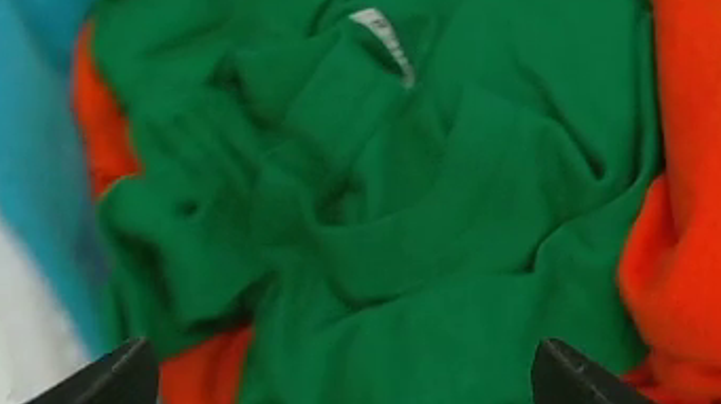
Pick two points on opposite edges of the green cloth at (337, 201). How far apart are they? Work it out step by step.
Physical span ≈ 16.0 cm
Edges: (107, 197), (640, 208)
Apparent span = √((640 − 107)² + (208 − 197)²) = 533 px
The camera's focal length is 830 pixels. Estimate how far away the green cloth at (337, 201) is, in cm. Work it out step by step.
Depth = focal length × physical span / apparent span = 830 × 16.0 / 533 = 24.9 cm
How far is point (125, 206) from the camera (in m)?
0.25
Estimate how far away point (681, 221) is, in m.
0.24
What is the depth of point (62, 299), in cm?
25.1
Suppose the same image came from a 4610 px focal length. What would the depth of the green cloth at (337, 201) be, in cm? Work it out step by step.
Depth = focal length × physical span / apparent span = 4610 × 16.0 / 533 = 138.4 cm
